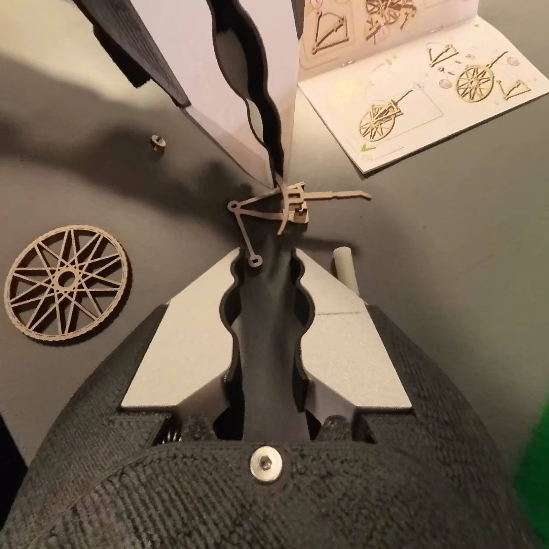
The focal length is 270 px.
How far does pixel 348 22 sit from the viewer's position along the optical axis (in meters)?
0.192

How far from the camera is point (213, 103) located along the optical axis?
4.57 inches

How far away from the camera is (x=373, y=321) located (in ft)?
0.290

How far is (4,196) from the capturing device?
16.6cm

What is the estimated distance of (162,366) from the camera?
0.073 m

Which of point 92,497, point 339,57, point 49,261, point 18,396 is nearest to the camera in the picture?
point 92,497

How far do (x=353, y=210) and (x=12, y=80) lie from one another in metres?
0.261

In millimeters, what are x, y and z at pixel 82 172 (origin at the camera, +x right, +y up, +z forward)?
(-123, 65, 172)

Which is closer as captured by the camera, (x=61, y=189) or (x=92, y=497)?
(x=92, y=497)

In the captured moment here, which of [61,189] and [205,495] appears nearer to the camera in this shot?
[205,495]

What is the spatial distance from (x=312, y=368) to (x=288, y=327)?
73mm

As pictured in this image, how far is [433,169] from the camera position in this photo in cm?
17.7

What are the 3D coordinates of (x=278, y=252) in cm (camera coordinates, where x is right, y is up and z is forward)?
(0.2, 1.2, 15.8)

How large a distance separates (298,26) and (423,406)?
151 mm

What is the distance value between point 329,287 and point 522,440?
124mm

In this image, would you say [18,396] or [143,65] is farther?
[18,396]

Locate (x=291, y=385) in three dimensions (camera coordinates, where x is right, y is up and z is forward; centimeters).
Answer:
(0.9, -5.6, 13.6)

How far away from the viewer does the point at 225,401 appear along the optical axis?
0.238 feet

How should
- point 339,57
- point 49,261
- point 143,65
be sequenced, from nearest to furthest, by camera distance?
point 143,65 < point 49,261 < point 339,57

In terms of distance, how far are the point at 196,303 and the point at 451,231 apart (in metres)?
0.154

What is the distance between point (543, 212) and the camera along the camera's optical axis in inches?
6.63

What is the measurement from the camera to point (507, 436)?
131 mm

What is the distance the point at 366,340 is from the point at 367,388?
0.017 meters
